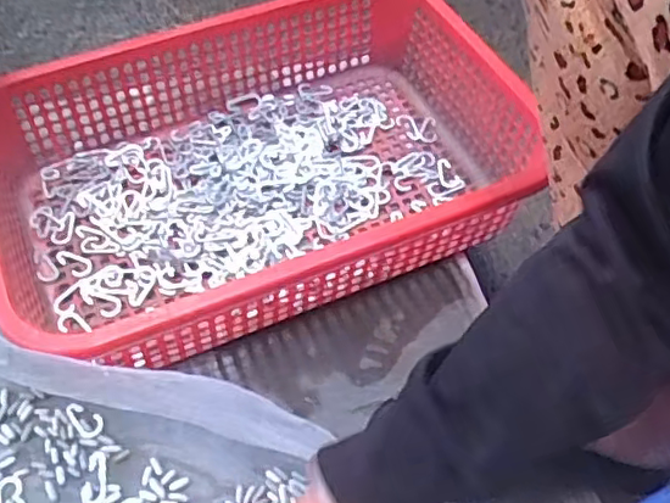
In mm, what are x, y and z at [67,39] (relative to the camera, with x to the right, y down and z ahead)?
(-389, -308, 1040)

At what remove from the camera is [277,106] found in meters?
0.752

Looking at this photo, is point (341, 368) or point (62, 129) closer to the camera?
point (341, 368)

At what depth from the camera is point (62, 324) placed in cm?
59.7

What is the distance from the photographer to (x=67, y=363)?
47.2 centimetres

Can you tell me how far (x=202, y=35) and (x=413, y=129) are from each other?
228 millimetres

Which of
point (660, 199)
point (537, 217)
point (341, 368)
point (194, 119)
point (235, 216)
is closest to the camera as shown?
point (660, 199)

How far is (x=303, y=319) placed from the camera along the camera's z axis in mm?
609

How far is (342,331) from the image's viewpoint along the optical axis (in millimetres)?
610

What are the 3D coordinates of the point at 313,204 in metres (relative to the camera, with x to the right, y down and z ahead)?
(-0.020, -0.044, 0.674)

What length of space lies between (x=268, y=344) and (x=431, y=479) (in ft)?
0.889

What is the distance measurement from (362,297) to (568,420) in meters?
0.302

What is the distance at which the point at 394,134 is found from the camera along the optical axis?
74.0 centimetres

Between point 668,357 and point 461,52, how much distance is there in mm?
429

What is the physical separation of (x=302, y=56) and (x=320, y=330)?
1.011 feet

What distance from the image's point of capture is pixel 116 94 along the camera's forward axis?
2.242 ft

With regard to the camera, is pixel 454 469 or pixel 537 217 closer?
pixel 454 469

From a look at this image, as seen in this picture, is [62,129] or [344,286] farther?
[62,129]

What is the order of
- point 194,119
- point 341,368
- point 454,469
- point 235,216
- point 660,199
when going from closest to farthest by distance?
point 660,199
point 454,469
point 341,368
point 235,216
point 194,119

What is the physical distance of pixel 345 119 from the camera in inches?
29.15

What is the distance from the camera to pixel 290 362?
592mm

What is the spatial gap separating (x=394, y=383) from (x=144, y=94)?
36.7cm

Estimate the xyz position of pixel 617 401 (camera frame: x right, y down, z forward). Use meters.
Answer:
(0.127, 0.068, 0.336)
